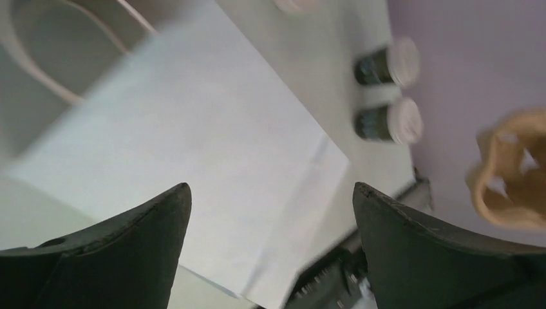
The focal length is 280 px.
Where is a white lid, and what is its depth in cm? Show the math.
Pixel: (402, 53)
Endpoints: (400, 37), (406, 87)
Size in the image = sqrt((406 - 400)^2 + (87 - 37)^2) = 50 px
Real size ≈ 8.7 cm
Depth = focal length * real size / size in the image = 280 * 8.7 / 50 = 48.7 cm
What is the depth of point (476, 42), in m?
0.594
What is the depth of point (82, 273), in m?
0.065
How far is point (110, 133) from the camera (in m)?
0.197
